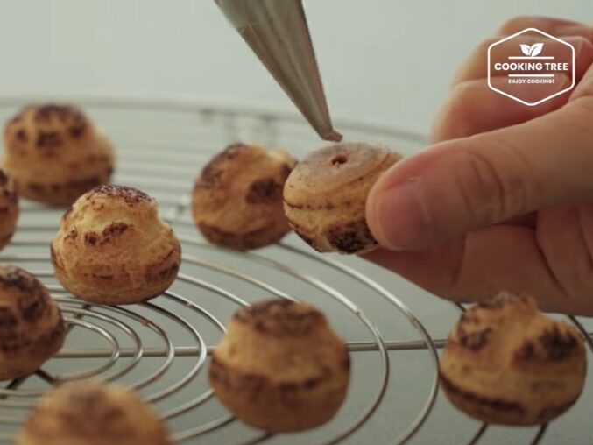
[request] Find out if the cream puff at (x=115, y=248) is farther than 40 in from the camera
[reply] No
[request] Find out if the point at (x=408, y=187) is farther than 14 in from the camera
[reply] Yes
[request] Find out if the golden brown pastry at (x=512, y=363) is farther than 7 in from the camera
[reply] Yes
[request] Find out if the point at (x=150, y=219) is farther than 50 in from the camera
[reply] No
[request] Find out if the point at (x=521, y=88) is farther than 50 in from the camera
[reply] No
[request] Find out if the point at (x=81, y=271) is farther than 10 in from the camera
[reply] Yes
